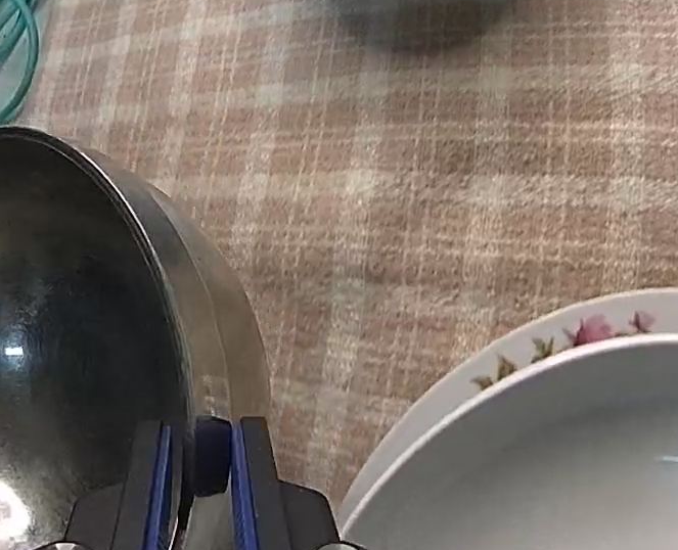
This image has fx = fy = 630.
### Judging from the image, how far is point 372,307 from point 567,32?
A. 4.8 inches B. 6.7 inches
A.

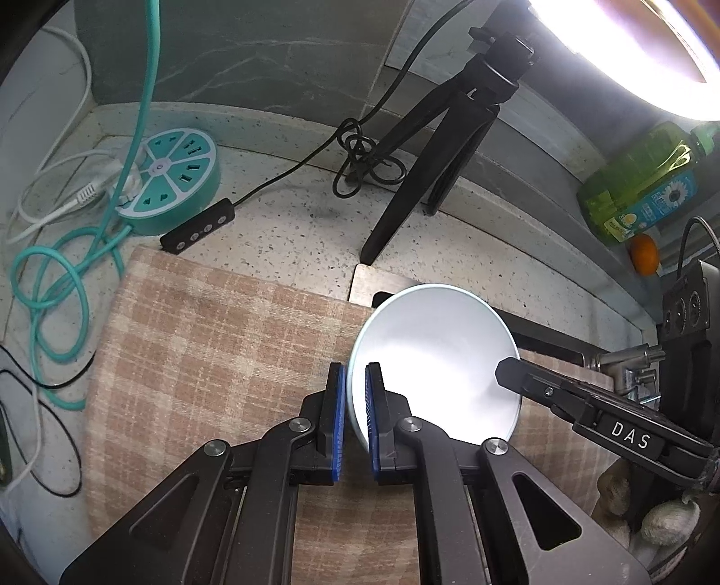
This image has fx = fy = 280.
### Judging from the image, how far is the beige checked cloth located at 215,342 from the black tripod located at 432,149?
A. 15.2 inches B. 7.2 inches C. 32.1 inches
B.

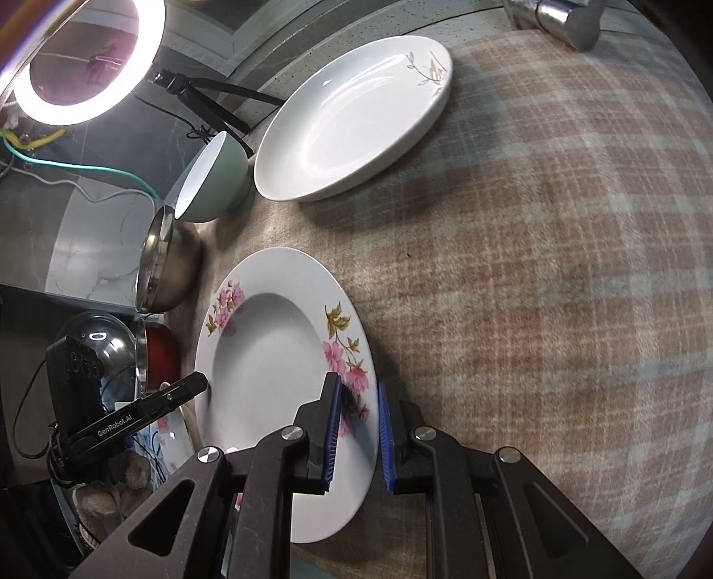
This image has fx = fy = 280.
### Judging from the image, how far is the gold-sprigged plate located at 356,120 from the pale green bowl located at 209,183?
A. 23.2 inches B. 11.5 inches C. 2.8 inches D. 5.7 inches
D.

